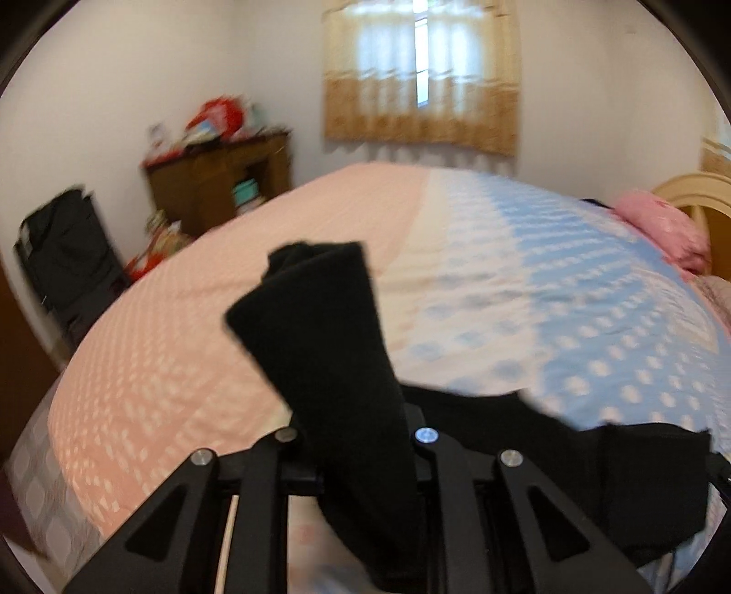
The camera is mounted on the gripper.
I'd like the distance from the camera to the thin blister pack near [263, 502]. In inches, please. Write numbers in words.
No thin blister pack visible
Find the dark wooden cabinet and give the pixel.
[215, 192]
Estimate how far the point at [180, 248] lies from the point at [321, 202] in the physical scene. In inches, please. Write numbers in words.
Fifty inches
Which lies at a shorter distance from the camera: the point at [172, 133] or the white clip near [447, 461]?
Not in this picture
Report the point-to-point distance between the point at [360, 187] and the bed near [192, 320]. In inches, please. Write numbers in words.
Twenty-five inches
